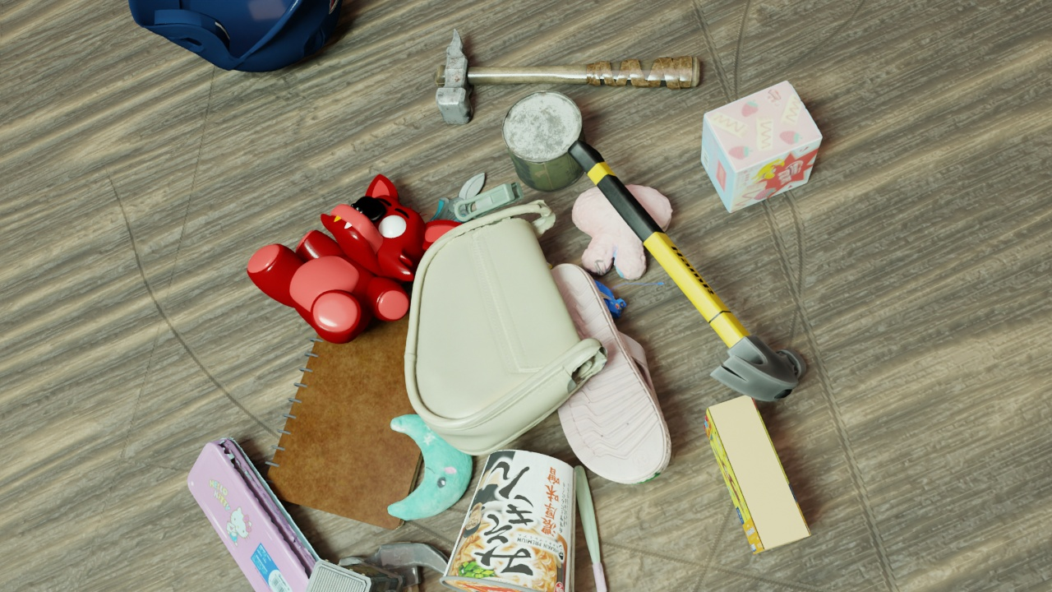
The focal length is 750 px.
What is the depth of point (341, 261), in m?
0.749
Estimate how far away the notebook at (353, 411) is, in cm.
81.6
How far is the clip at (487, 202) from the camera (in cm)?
76.7
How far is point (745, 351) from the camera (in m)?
0.709
